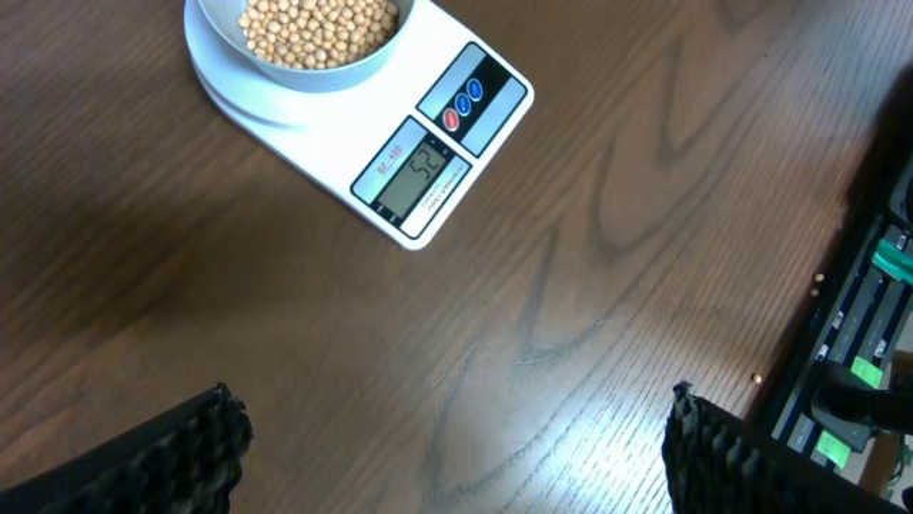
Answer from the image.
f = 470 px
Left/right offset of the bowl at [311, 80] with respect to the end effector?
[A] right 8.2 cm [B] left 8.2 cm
[B] left 8.2 cm

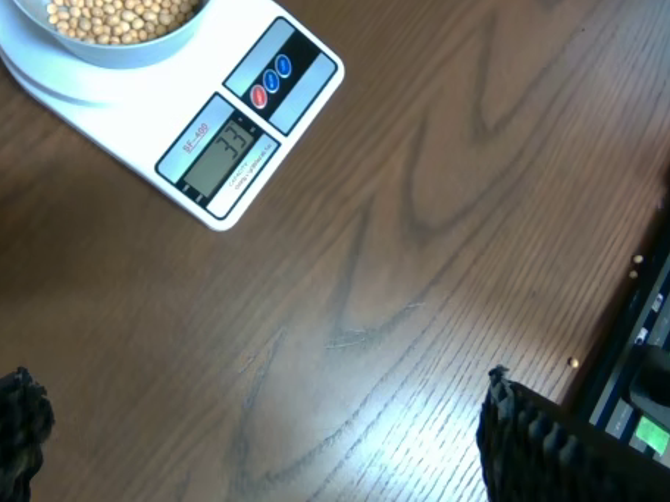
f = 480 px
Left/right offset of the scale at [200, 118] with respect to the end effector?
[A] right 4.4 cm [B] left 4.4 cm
[B] left 4.4 cm

